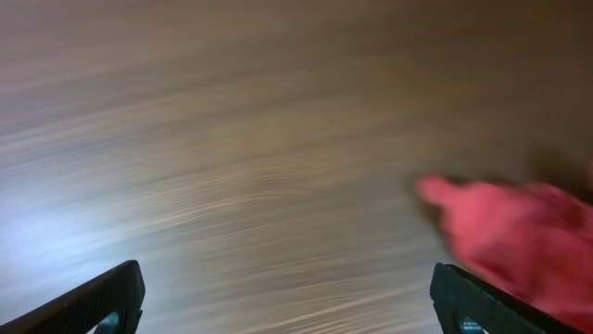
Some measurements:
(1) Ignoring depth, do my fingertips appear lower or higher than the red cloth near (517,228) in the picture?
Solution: In the picture, the fingertips appear lower than the red cloth near (517,228).
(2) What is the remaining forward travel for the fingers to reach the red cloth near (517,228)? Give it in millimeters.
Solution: 170mm.
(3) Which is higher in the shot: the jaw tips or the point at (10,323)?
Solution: In the shot, the jaw tips appear higher than the point at (10,323).
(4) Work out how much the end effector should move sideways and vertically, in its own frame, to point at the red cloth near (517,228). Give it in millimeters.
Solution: Move the gripper 218mm to the right and 106mm down.
